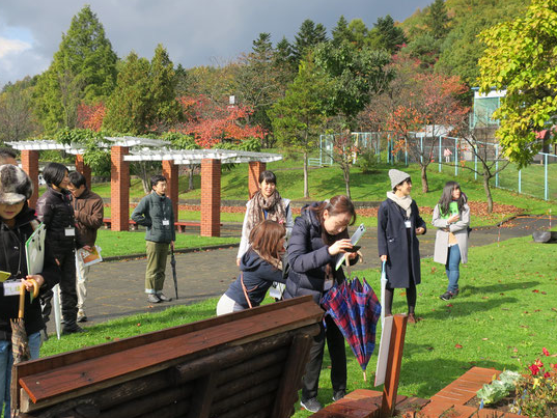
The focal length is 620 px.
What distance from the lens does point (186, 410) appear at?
2758 mm

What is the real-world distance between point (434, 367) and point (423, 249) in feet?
37.7

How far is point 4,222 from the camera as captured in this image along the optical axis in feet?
12.0

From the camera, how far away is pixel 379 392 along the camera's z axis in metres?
4.02

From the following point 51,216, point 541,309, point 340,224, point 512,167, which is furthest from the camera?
point 512,167

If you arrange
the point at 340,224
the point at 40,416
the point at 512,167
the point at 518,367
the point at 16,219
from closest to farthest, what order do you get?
the point at 40,416 < the point at 16,219 < the point at 340,224 < the point at 518,367 < the point at 512,167

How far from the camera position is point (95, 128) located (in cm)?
5003

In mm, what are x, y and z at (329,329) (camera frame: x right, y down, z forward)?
(380, 899, 4642)

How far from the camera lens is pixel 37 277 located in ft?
11.9

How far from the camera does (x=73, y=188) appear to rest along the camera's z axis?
775 centimetres

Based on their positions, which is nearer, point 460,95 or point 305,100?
point 305,100

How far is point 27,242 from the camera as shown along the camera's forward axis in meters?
3.62

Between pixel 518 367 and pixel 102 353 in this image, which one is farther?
pixel 518 367

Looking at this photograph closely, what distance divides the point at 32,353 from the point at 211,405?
5.10 feet

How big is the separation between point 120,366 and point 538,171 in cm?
3445

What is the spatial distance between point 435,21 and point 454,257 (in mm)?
69190

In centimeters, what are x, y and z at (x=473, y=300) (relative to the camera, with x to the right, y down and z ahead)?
(279, 131, 880)

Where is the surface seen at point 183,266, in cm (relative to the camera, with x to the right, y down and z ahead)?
(-203, 122, 1343)

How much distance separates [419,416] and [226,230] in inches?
792

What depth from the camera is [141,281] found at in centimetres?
1111

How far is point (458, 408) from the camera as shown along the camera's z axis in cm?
370

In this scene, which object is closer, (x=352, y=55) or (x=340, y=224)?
(x=340, y=224)

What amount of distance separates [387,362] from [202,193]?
17.6 meters
